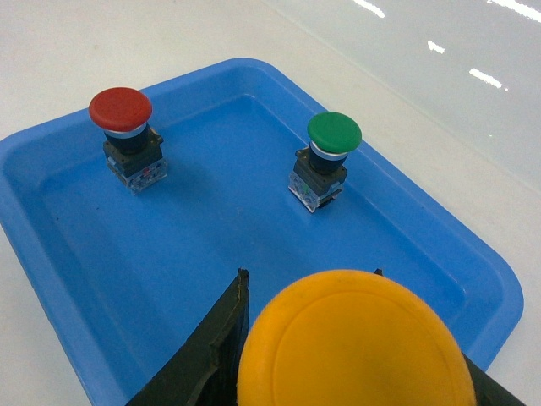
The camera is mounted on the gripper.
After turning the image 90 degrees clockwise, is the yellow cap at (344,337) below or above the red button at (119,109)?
Below
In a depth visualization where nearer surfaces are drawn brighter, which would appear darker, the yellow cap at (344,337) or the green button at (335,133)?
The green button
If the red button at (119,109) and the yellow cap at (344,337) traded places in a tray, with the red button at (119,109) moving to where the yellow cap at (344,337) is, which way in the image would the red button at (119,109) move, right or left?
Right
